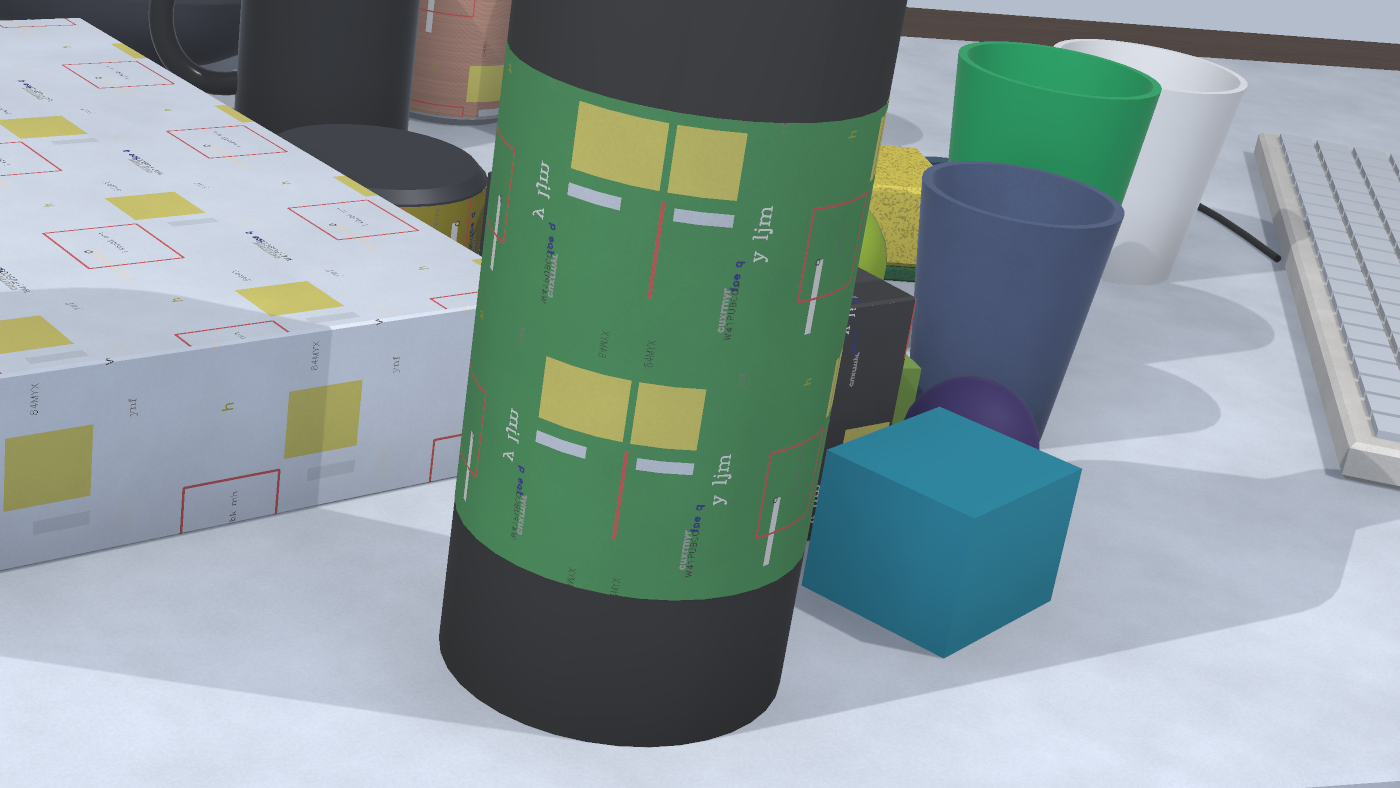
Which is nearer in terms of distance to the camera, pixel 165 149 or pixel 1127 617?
pixel 1127 617

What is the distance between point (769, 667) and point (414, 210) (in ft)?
0.95

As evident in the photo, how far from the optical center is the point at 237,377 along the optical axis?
0.56 m

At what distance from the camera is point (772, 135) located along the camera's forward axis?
1.478 feet

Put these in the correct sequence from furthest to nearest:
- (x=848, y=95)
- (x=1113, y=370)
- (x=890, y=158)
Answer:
(x=890, y=158) → (x=1113, y=370) → (x=848, y=95)

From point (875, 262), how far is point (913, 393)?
0.09 m

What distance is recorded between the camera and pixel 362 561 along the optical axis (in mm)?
571

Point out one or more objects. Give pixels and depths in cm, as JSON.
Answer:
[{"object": "block", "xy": [939, 529], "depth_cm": 56.0}]

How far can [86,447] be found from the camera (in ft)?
1.77

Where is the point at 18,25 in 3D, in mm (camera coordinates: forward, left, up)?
(803, 257, 139)

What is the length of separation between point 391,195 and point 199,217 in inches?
4.75

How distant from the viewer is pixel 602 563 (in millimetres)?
487

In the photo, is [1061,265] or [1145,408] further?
[1145,408]

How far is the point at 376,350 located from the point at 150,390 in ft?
0.22

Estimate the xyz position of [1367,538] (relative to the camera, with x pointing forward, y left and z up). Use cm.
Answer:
(68.4, -21.4, -4.6)

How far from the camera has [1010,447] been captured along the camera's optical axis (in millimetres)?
600

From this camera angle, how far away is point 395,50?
874 millimetres

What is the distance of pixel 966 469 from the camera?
0.58 m
